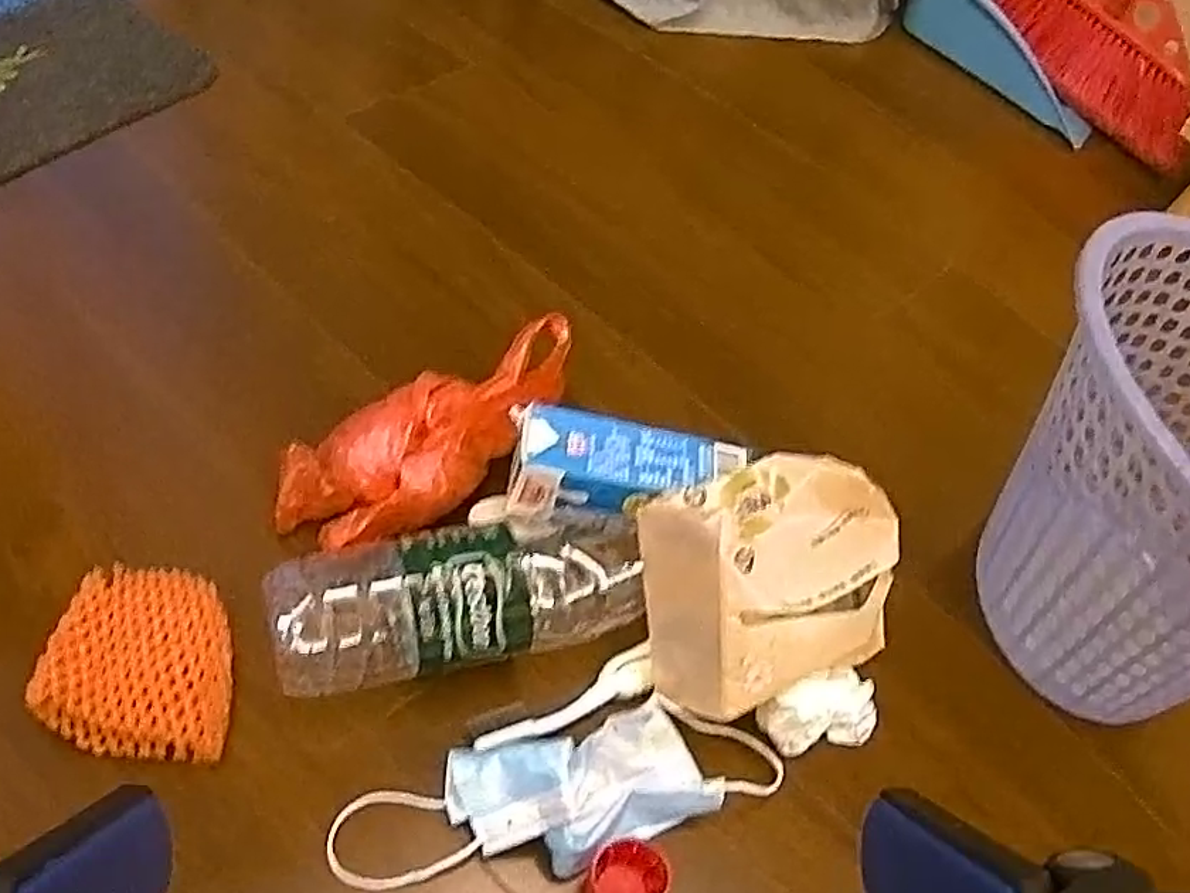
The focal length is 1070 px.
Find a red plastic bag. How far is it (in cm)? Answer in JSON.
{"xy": [403, 464], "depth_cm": 52.0}
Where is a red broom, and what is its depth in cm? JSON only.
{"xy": [1111, 21], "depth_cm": 87.4}
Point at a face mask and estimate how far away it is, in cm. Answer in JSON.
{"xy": [574, 795], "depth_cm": 46.3}
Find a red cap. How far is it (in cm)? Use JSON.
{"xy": [626, 886], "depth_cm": 47.0}
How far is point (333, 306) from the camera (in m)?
0.645
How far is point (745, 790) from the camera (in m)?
0.517
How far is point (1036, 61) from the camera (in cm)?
89.9
